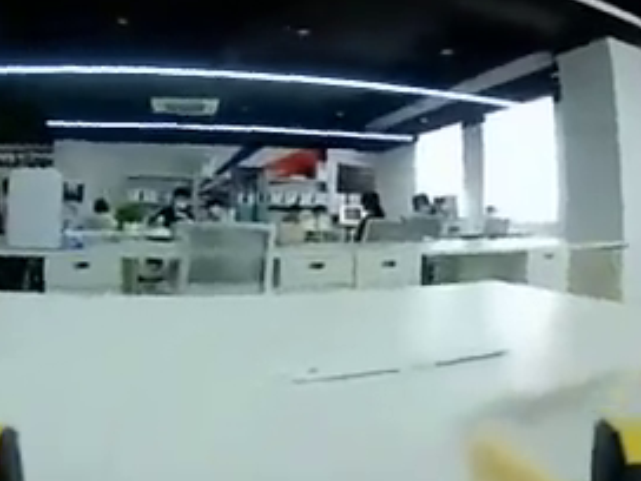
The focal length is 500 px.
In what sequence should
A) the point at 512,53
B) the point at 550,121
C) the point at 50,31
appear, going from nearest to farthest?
the point at 50,31 → the point at 512,53 → the point at 550,121

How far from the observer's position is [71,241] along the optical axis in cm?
236.6

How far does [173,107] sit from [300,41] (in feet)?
6.169

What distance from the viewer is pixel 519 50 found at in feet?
15.044

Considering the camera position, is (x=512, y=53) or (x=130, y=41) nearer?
(x=130, y=41)

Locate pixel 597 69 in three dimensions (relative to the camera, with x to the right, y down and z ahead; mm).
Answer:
(2676, -1575, 4014)

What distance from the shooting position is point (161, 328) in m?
0.768

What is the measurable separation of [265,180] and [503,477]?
5.632m

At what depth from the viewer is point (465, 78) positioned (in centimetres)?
542.1

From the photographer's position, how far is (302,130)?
5.824 meters

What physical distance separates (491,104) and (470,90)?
1.646 feet

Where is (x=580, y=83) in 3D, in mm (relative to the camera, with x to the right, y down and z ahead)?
(2593, -1493, 4242)

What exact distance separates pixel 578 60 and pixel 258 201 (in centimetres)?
386.5

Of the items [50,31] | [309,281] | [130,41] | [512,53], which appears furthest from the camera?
[512,53]

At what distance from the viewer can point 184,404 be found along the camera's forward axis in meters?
0.450

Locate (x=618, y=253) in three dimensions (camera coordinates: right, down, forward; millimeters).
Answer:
(2615, 158, 3793)

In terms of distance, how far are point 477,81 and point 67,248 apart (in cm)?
488.3

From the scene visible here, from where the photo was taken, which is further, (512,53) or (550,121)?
(550,121)

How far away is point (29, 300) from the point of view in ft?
3.006

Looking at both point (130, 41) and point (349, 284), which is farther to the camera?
point (130, 41)

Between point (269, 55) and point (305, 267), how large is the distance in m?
2.955

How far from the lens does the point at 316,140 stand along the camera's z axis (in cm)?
586.3

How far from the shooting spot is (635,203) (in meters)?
3.901
